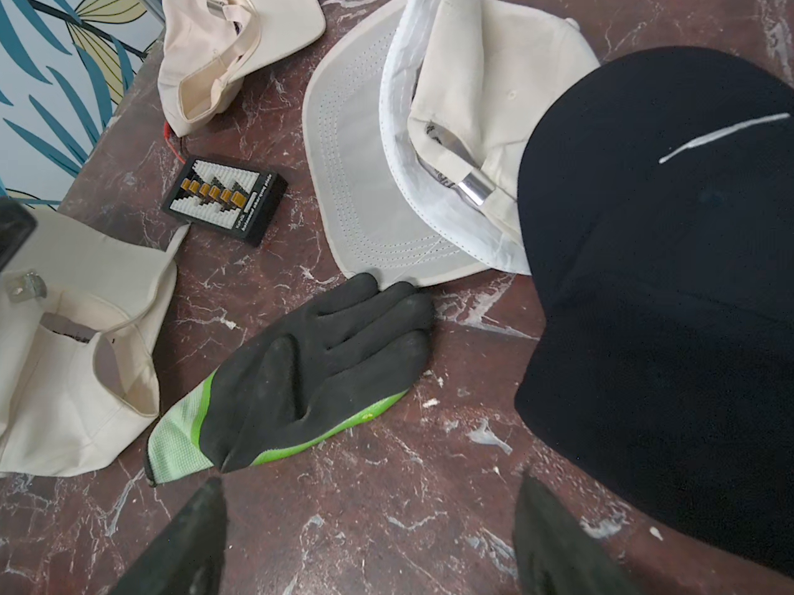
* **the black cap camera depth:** 123 mm
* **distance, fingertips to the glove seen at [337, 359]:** 196 mm
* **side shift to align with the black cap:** right 112 mm
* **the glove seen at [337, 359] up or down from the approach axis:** down
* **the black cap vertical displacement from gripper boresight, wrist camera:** up 3 mm
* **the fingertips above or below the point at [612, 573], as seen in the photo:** above
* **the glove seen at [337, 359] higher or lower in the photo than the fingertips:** higher
